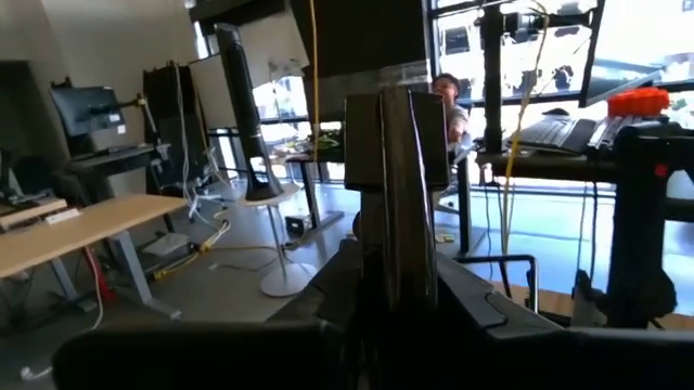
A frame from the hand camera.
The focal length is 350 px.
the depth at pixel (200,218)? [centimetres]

418.1 cm.

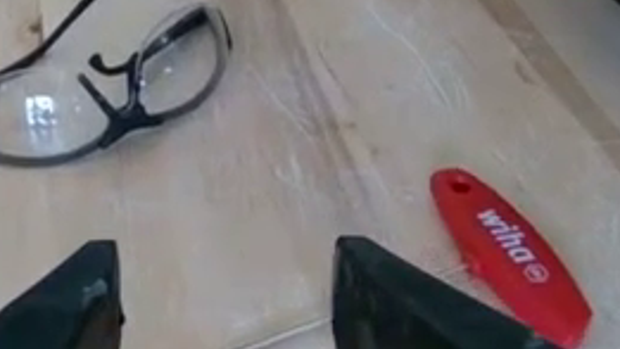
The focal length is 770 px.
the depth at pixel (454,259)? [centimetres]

29.2 cm.

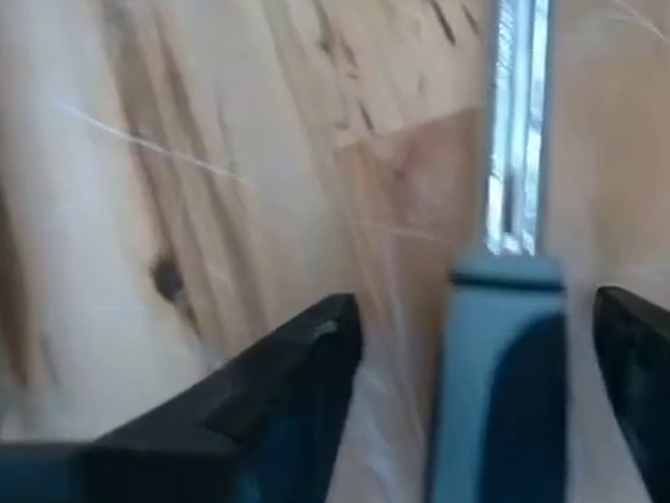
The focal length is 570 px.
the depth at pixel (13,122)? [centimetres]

9.3 cm.

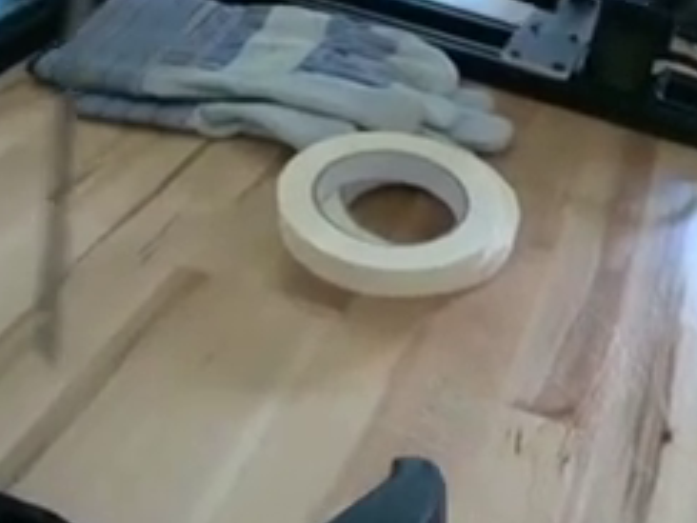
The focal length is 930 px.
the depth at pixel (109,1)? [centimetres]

68.2 cm.

